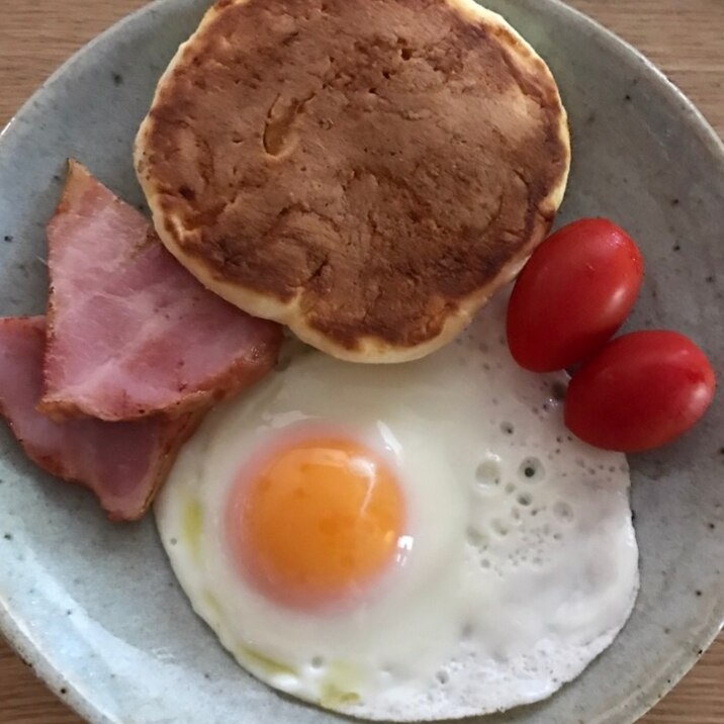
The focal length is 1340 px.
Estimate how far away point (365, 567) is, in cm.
29.6
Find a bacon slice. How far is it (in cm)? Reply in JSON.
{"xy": [137, 319], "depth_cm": 29.4}
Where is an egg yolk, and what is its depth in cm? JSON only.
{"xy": [317, 521], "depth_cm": 29.4}
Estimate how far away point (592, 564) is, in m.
0.298
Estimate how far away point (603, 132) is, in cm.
31.5
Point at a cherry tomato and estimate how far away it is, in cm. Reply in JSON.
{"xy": [572, 295], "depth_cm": 28.8}
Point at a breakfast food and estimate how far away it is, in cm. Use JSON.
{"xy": [405, 534], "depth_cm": 30.0}
